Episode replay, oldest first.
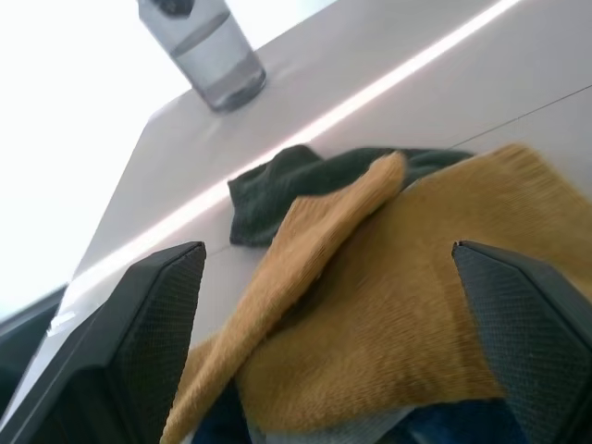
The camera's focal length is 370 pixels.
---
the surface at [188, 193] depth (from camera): 36.0 cm
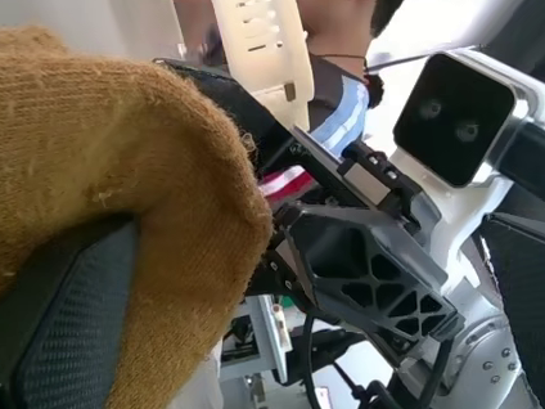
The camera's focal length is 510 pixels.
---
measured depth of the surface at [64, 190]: 8.3 cm
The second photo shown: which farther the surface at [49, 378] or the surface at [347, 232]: The surface at [347, 232]
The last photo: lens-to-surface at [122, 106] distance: 8.0 cm
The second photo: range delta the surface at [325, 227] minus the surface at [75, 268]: 6.2 cm
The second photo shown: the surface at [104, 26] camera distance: 24.1 cm
